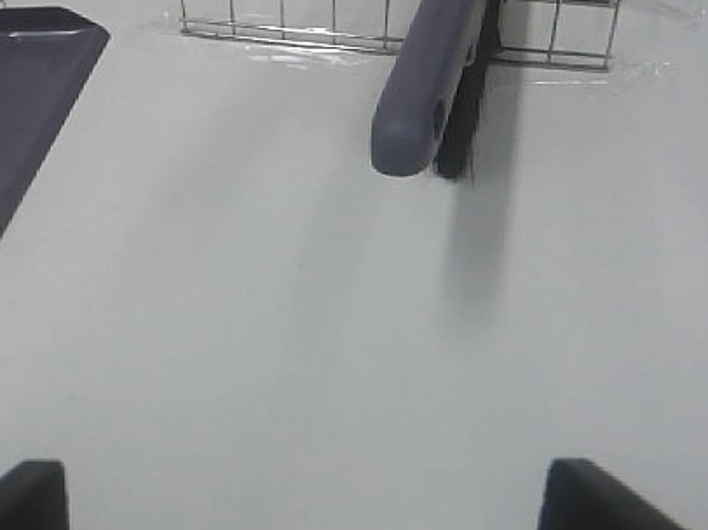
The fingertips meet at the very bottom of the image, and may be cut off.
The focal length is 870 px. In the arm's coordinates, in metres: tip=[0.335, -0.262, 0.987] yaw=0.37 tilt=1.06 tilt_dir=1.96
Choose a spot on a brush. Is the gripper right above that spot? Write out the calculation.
Brush: at (435, 49)
Where the gripper would land: below the image
Gap right in the image ≈ 0.060 m
Gap up in the image ≈ 0.271 m
Image right, in the arm's axes = (cos(yaw), sin(yaw)) = (cos(0.37), sin(0.37)) = (0.932, 0.362)
Image up, in the arm's axes = (-sin(yaw), cos(yaw)) = (-0.362, 0.932)
Move = gap right × image right + gap up × image up = 0.060 × (0.932, 0.362) + 0.271 × (-0.362, 0.932) = (-0.042, 0.274) m
New position = tip + move = (0.335, -0.262) + (-0.042, 0.274) = (0.293, 0.012) m
Distance to move = √((-0.042)² + 0.274²) = 0.277 m
Lined up (within 0.02 m)? 0.277 ≥ 0.02, so no
